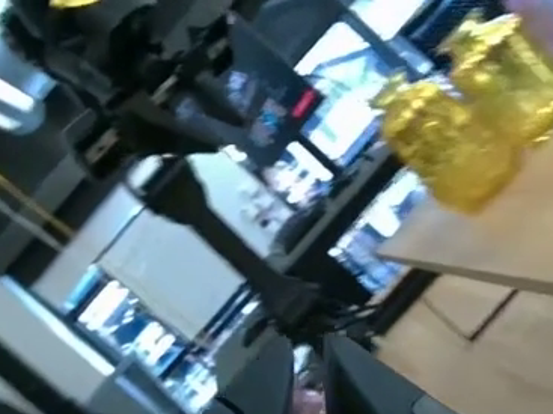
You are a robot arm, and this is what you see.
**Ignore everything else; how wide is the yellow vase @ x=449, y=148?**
5.7 centimetres

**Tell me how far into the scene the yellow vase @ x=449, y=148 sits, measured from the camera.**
34.6 centimetres

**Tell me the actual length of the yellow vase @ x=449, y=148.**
11.0 centimetres

